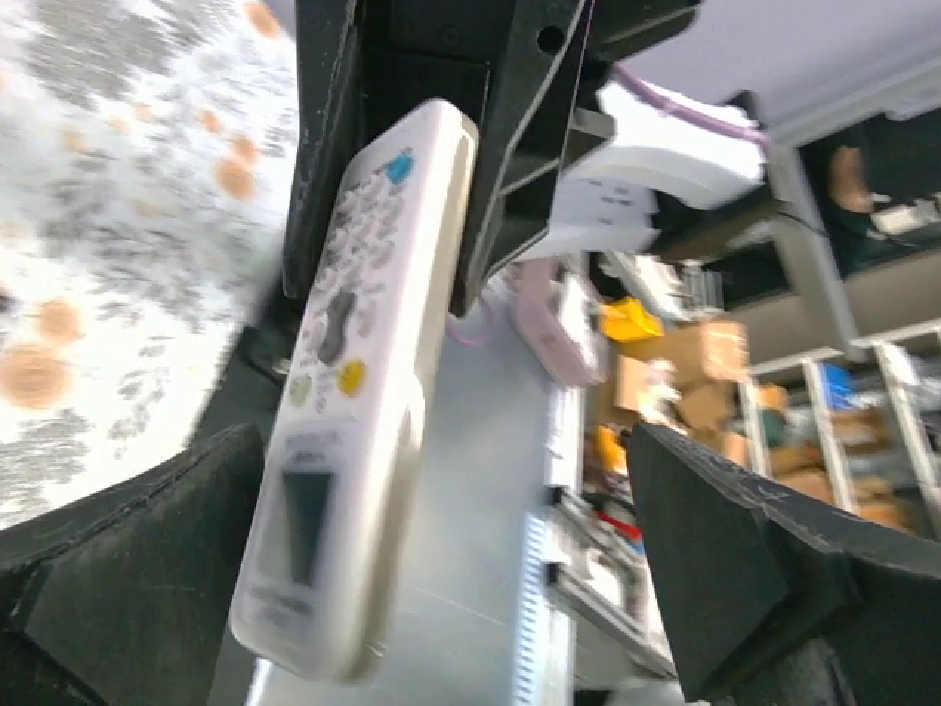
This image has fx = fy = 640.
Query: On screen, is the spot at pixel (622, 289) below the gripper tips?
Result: No.
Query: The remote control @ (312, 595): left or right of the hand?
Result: The answer is left.
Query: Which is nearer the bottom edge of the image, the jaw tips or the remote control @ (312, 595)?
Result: The remote control @ (312, 595) is closer to the bottom edge than the jaw tips.
